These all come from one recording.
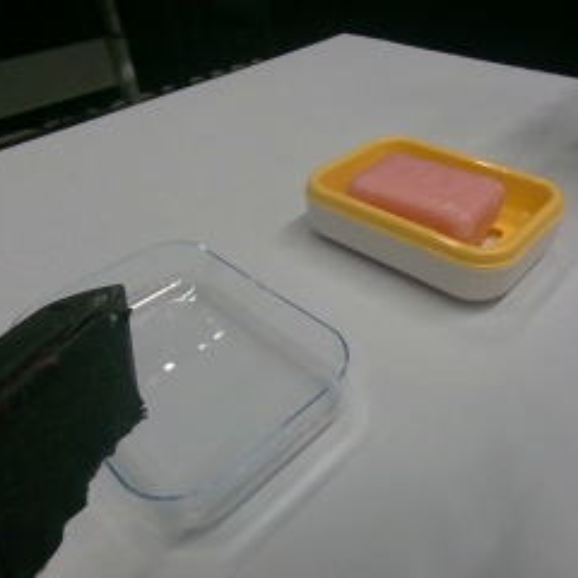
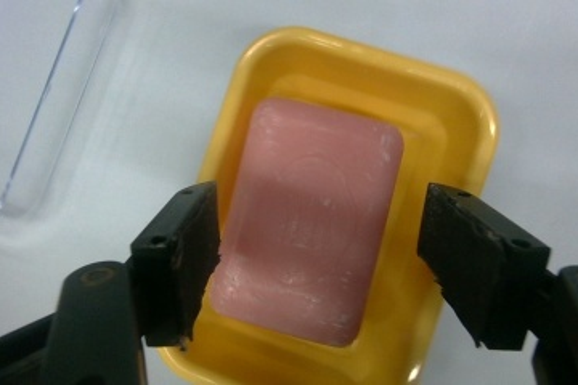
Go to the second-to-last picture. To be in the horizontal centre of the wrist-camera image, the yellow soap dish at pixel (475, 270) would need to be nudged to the left.
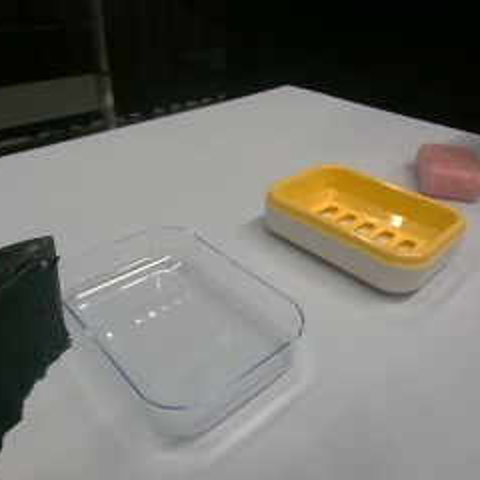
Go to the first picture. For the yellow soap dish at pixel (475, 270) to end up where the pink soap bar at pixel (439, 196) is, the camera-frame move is 0.012 meters to the left, 0.040 meters up and 0.025 meters forward.
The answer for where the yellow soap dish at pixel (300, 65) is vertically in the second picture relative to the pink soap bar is up.
